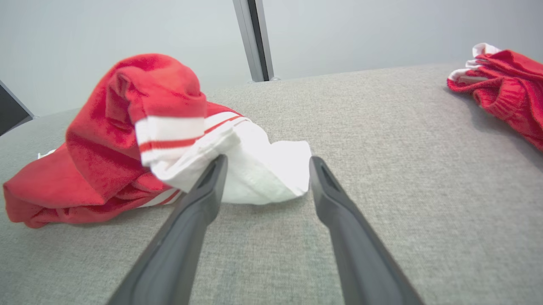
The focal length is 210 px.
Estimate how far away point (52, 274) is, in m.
0.143
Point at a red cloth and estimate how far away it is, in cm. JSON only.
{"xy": [78, 198], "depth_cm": 14.2}
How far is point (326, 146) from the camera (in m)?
0.190
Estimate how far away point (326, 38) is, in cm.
56.4
